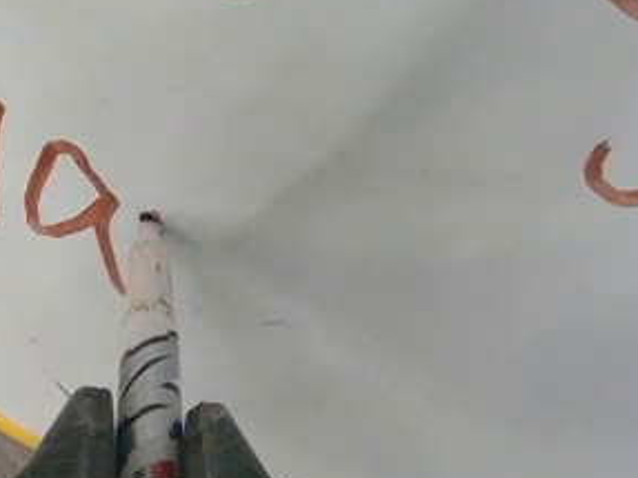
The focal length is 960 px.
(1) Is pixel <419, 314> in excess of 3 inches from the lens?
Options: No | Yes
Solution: Yes
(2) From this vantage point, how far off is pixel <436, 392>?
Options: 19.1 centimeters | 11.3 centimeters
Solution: 19.1 centimeters
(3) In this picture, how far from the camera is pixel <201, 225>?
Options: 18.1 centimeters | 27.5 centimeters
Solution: 18.1 centimeters
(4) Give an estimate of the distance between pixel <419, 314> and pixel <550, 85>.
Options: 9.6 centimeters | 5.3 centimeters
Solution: 5.3 centimeters
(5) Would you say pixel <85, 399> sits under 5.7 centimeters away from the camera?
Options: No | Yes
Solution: No
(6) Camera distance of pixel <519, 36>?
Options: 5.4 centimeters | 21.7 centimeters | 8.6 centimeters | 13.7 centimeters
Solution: 13.7 centimeters
